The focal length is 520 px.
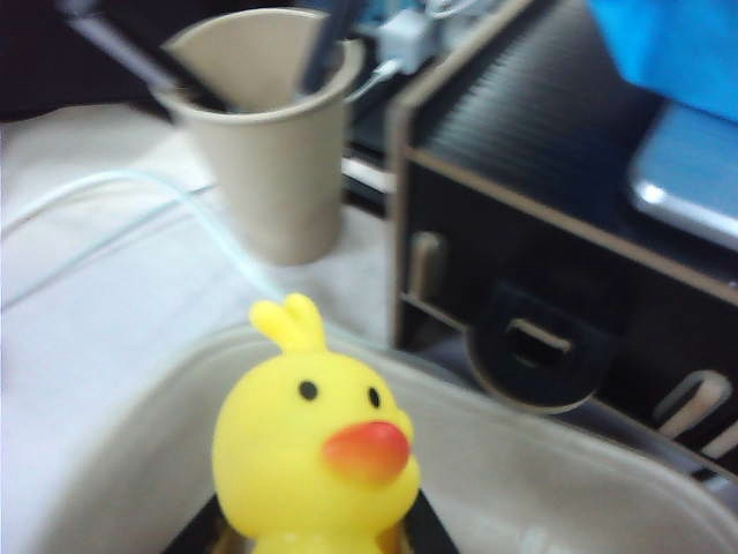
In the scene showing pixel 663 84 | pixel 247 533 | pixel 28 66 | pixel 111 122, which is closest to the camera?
pixel 247 533

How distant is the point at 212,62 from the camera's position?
0.697 feet

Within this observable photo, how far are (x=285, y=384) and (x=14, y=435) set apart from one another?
18.1cm

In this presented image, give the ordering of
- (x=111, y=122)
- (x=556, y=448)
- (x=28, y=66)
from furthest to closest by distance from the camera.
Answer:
1. (x=111, y=122)
2. (x=28, y=66)
3. (x=556, y=448)

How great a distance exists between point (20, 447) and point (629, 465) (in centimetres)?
21.3

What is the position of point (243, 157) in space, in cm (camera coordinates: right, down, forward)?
(-4.8, -4.3, 19.1)

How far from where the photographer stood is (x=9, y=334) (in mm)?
234

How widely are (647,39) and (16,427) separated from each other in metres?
0.25

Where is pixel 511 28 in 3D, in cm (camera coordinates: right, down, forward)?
(4.0, -7.2, 15.5)

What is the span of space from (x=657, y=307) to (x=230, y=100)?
0.17 m

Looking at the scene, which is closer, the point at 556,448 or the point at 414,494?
the point at 414,494

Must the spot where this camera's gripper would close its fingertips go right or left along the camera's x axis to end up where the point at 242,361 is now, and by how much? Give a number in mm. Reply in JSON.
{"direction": "left", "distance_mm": 36}

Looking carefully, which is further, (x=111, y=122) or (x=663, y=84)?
(x=111, y=122)

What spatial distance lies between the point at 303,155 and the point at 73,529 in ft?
0.45

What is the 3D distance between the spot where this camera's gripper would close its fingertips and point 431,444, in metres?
0.08

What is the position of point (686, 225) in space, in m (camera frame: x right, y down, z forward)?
(0.064, -0.010, 0.108)

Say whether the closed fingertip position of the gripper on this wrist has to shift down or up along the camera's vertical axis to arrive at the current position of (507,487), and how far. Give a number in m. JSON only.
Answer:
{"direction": "down", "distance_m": 0.031}

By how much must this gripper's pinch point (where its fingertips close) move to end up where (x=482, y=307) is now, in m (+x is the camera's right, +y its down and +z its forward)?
(0.040, -0.028, 0.056)

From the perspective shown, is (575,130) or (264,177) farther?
(264,177)

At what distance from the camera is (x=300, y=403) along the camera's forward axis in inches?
3.13

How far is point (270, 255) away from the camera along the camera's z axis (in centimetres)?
24.7

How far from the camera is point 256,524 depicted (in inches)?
2.91

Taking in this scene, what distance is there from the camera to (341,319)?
0.23 meters

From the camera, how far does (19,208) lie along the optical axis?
0.933ft

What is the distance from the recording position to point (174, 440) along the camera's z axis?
171 millimetres

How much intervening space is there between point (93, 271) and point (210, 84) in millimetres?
118

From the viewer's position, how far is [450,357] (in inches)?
8.39
